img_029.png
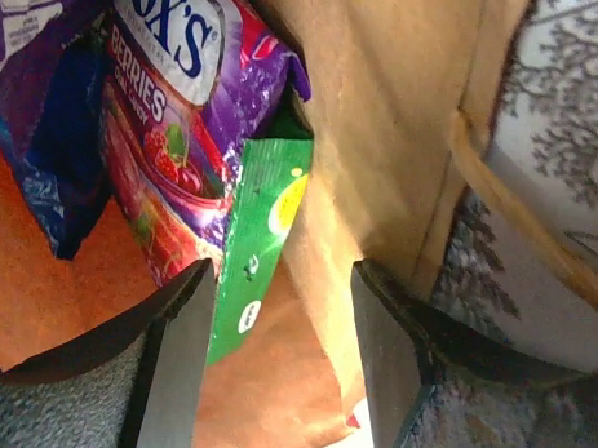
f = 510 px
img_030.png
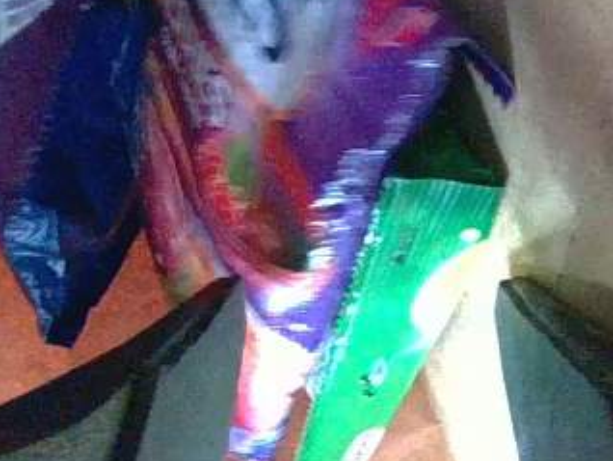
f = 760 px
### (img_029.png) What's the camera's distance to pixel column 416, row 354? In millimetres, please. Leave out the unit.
82

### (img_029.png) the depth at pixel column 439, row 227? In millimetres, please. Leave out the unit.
98

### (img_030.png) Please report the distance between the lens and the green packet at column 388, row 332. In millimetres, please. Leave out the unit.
166

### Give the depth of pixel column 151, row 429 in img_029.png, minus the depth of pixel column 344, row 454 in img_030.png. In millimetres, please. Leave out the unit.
-123

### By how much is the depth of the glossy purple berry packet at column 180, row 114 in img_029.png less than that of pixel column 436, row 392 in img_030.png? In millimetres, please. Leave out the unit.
63

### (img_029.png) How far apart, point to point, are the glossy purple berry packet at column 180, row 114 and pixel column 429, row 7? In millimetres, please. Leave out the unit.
115

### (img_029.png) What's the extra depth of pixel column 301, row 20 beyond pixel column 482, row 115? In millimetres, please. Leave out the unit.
52

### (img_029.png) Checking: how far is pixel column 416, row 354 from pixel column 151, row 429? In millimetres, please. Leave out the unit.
46

